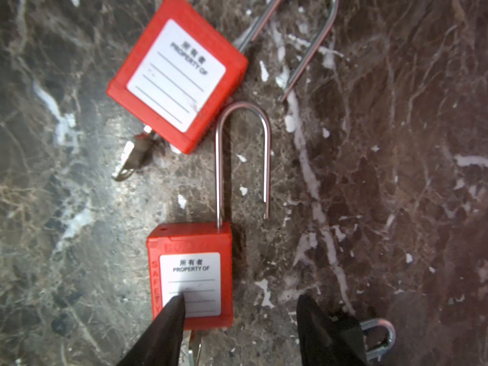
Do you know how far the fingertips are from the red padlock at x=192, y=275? 1.0 inches, roughly.
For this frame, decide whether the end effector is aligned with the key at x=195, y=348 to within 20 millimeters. no
